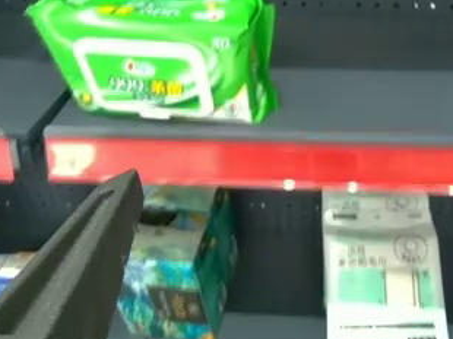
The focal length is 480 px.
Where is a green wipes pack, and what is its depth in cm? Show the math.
Pixel: (160, 51)
Endpoints: (51, 54), (269, 56)
Span in pixels = sqrt((269 - 51)^2 + (56 - 54)^2) = 218 px
Physical span: about 20.1 cm
Depth = focal length * physical span / span in pixels = 480 * 20.1 / 218 = 44.3 cm
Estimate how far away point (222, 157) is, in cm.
45.9
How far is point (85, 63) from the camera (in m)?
0.447
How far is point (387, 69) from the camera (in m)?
0.538
